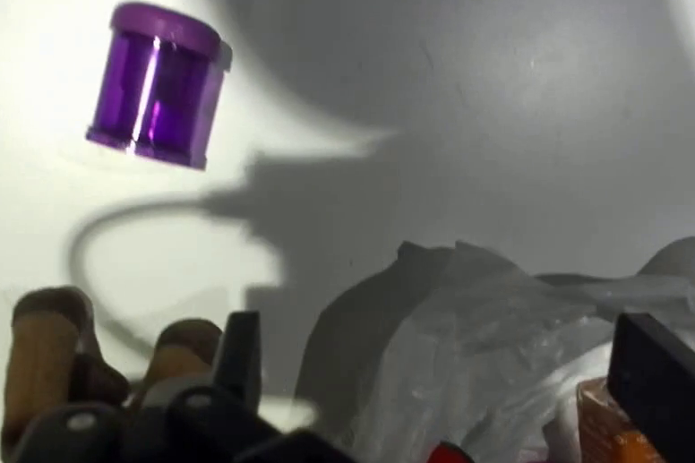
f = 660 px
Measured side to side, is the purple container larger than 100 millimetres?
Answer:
no
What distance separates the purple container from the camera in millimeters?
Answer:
265 millimetres
